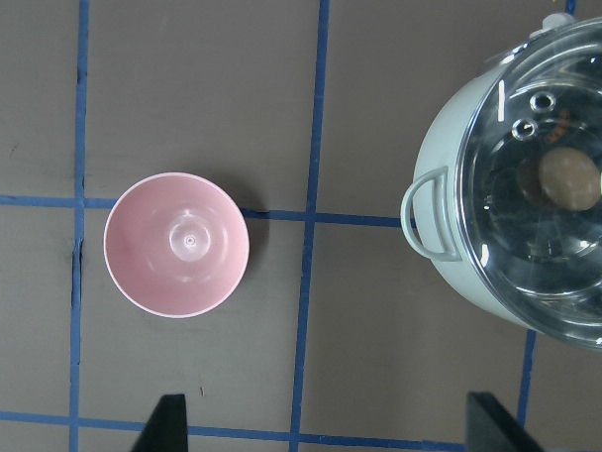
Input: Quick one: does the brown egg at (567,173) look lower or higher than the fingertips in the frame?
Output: The brown egg at (567,173) is higher in the frame.
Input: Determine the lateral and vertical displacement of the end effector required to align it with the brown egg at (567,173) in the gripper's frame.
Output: Roughly 24.0 centimetres right and 8.9 centimetres up.
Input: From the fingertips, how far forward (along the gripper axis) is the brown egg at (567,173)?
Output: Around 26.1 centimetres to go.
